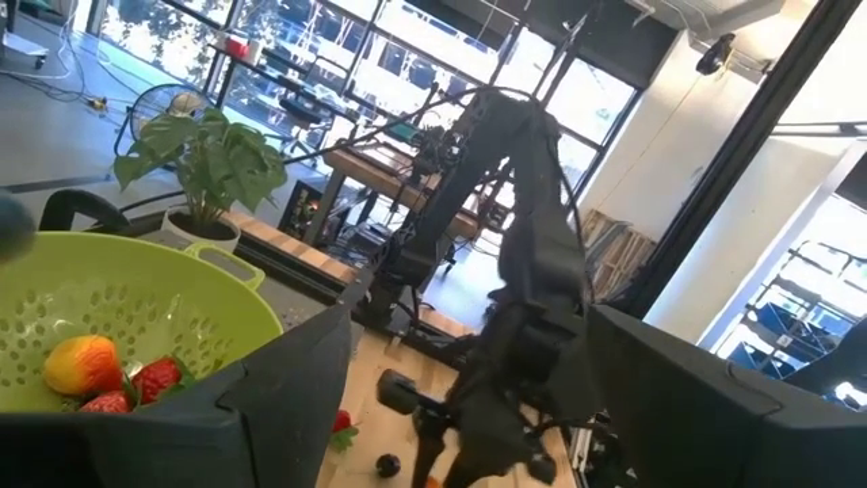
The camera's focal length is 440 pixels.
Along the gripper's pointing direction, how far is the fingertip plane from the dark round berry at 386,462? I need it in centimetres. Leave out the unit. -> 26.0
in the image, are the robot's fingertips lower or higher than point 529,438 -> higher
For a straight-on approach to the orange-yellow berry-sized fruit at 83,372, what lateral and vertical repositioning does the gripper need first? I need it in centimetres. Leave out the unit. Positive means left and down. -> 19.5, 8.3
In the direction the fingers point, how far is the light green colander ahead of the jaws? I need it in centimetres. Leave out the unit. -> 13.9
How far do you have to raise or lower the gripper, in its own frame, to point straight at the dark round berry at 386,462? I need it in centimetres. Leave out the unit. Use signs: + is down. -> 31.5
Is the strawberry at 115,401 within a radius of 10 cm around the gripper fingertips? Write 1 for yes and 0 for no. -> 0
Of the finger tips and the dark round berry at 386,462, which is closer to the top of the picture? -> the finger tips
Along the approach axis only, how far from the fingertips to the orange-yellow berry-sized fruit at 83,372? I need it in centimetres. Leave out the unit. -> 9.4
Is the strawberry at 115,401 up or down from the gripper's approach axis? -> down
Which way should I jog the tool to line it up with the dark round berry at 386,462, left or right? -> left
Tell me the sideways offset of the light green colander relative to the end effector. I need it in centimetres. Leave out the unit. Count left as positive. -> 19.4
